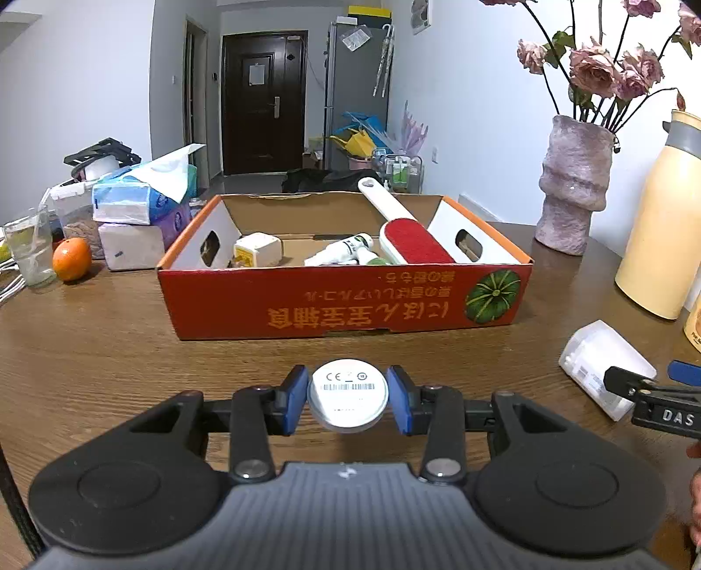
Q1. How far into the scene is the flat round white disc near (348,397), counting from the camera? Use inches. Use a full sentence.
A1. The estimated depth of the flat round white disc near (348,397) from the camera is 5 inches.

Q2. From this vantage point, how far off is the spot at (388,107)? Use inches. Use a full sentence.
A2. In this image, the depth of the spot at (388,107) is roughly 103 inches.

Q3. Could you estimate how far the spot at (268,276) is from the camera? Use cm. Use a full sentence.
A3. Along the camera's viewing axis, the spot at (268,276) is 24 centimetres out.

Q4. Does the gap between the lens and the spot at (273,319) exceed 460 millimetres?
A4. No

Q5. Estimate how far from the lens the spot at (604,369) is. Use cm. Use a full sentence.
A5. From the lens, the spot at (604,369) is about 20 centimetres away.

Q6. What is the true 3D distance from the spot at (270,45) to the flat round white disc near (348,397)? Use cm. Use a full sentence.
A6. Going straight from the spot at (270,45) to the flat round white disc near (348,397) covers 485 centimetres.

